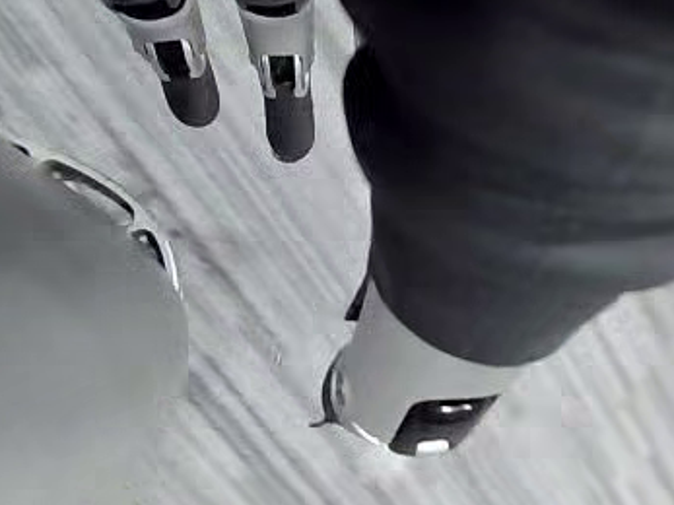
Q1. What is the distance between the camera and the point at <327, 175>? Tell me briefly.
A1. Estimated at 72.2 cm.

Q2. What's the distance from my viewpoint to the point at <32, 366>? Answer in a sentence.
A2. The depth is 17.9 cm.

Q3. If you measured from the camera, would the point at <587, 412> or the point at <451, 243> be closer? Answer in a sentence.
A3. The closer one is the point at <451, 243>.

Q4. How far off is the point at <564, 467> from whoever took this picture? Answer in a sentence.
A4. The depth is 91.0 cm.

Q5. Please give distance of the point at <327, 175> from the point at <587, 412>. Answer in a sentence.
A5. They're about 57.7 cm apart.

